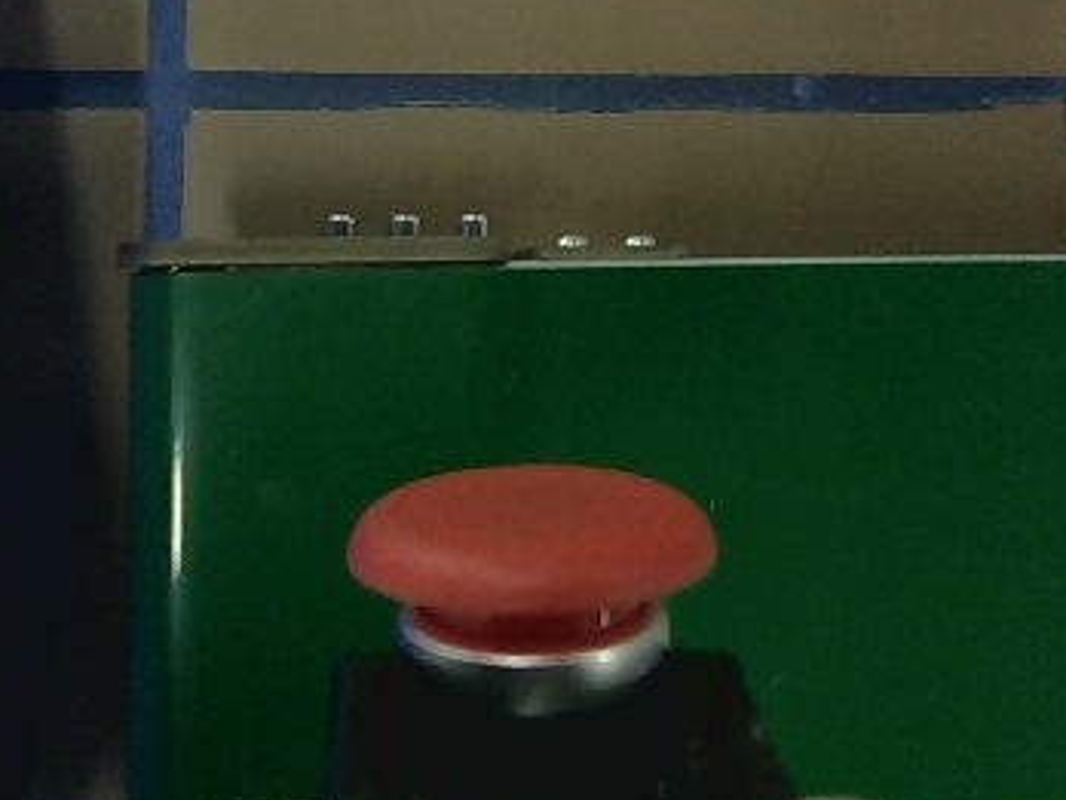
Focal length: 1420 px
In the real world, the longest dimension of the red button located at 506,553 is about 0.040 meters.
The estimated depth of the red button located at 506,553 from the camera is 0.149 meters.
